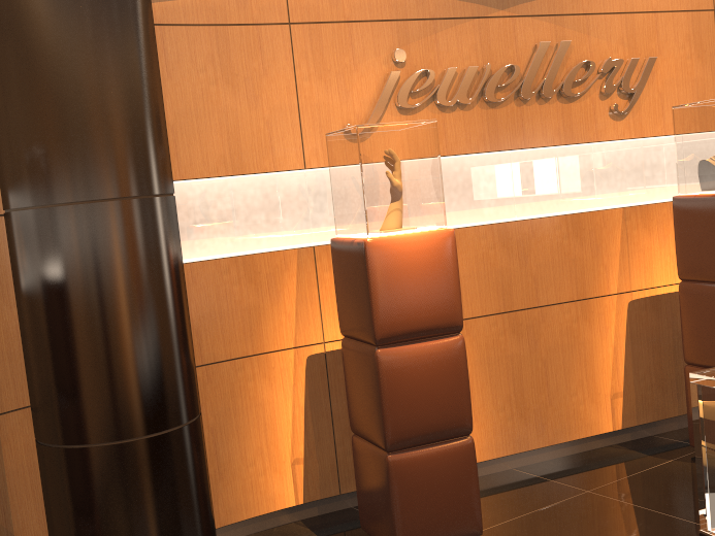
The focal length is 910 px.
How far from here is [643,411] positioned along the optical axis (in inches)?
222

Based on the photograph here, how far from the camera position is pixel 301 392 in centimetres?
480

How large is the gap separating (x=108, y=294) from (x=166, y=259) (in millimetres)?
257

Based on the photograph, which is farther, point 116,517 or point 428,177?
point 428,177

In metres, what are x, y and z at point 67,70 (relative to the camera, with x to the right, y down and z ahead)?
(-0.97, -0.66, 3.06)

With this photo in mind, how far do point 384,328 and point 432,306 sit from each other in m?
0.25

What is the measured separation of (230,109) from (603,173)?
7.49 ft

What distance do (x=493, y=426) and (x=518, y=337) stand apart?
0.53 m

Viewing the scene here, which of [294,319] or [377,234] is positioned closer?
[377,234]

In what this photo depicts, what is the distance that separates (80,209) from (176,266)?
42 cm

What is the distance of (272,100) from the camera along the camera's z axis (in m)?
4.68

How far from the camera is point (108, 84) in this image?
312 cm

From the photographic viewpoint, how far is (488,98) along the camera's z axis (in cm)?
510

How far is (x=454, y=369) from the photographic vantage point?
421cm

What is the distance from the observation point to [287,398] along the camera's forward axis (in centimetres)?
476

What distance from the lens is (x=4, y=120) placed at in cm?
313

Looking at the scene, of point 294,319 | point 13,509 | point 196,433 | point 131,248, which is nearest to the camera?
point 131,248

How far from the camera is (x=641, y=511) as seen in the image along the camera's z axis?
4504 mm

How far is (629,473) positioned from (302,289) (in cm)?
209

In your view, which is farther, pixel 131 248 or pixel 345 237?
pixel 345 237

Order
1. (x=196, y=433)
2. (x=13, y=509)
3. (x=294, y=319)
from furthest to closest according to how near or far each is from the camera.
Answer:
(x=294, y=319)
(x=13, y=509)
(x=196, y=433)

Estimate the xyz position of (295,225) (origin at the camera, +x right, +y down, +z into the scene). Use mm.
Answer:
(-322, -222, 4754)

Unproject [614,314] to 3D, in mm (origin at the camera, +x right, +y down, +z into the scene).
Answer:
(1550, 284, 5522)
